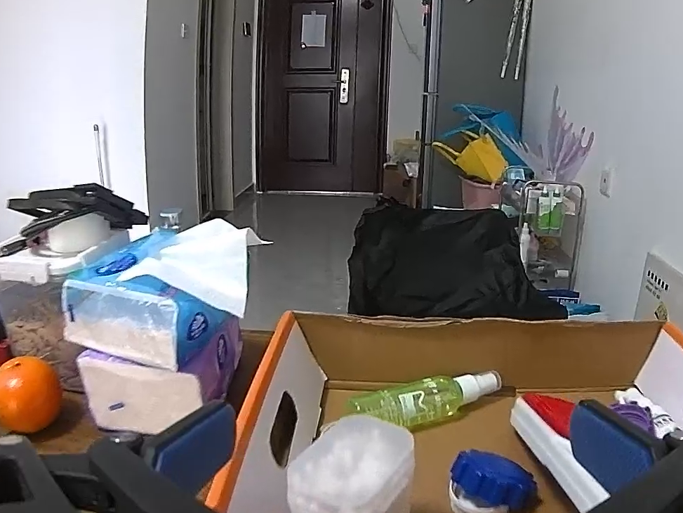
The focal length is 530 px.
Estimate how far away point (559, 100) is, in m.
2.250
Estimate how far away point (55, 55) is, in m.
2.118
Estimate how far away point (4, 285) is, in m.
0.352
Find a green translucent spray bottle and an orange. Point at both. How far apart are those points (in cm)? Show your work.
Green translucent spray bottle: pixel (422, 398), depth ≈ 38.3 cm
Orange: pixel (25, 395), depth ≈ 31.4 cm
Offset in the image plane ≈ 30.0 cm
Depth offset = 38.3 - 31.4 = 6.9 cm
Straight-line distance = √(offset in the image plane² + depth offset²) = √(30.0² + 6.9²) = 30.8 cm
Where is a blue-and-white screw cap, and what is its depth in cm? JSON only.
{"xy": [488, 486], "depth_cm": 28.8}
